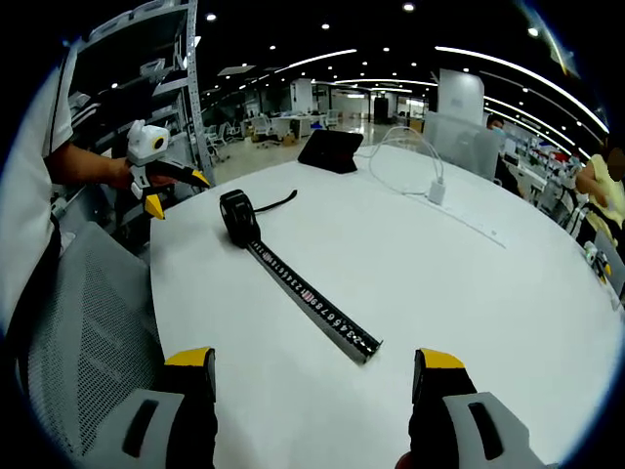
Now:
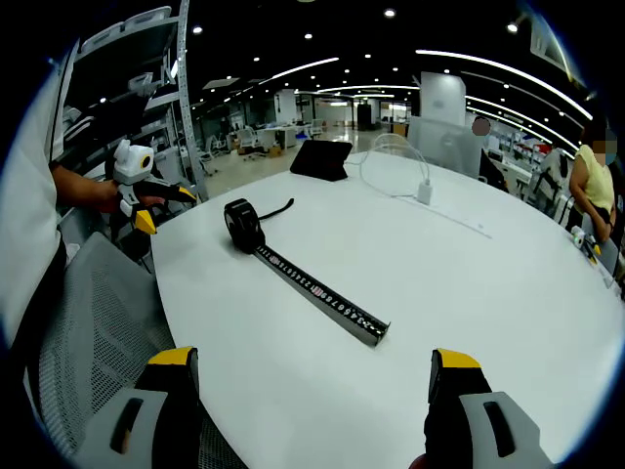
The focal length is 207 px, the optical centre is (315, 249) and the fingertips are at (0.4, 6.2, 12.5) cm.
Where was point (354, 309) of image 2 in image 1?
[344, 320]
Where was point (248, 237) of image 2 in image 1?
[242, 231]
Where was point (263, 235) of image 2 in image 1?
[258, 229]
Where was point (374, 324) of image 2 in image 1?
[365, 340]
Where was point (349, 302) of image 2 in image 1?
[340, 312]
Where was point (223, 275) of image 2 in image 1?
[215, 269]
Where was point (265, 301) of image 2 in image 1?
[252, 301]
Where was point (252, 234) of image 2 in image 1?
[246, 227]
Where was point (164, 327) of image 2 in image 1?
[151, 319]
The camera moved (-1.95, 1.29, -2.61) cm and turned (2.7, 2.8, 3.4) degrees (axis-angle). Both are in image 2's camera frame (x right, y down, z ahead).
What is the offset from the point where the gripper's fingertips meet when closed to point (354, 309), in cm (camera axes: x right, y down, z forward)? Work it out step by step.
Same point in image 1: (344, 320)
Lens distortion: small
Without the rotation = (344, 320) rotated by (-2.7, -2.8, -3.4) degrees = (339, 329)
Disparity in y = 329 - 309 = 20 px
Pixels from centre = 329 - 249 = 80 px
Depth = (focal length × move down - pixels from centre × move ahead) / disparity = (207 × 1.29 - 80 × (-2.61)) / 20 = (267.03 - (-208.8)) / 20 = 475.83 / 20 = 23.8 cm
Right of the camera ≈ 4.7 cm
Down from the camera ≈ 7.2 cm
Offset = (right, down, depth) - fingertips = (4.7, 7.2, 23.8) - (0.4, 6.2, 12.5) = (4.3, 1.0, 11.3) cm
Between the fingers? no
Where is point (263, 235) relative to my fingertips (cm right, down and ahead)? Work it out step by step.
Same point in image 1: (258, 229)
Lens distortion: small
Without the rotation = (258, 229) rotated by (-2.7, -2.8, -3.4) degrees = (246, 242)
Disparity in x = 246 - 263 = -17 px
Pixels from centre = 246 - 315 = -69 px
Depth = (focal length × move right - pixels from centre × move ahead) / disparity = (207 × (-1.95) - (-69) × (-2.61)) / (-17) = (-403.65 - 180.09) / (-17) = -583.74 / (-17) = 34.3 cm
Right of the camera ≈ -8.8 cm
Down from the camera ≈ -2.2 cm
Offset = (right, down, depth) - fingertips = (-8.8, -2.2, 34.3) - (0.4, 6.2, 12.5) = (-9.2, -8.4, 21.8) cm
Between the fingers? no
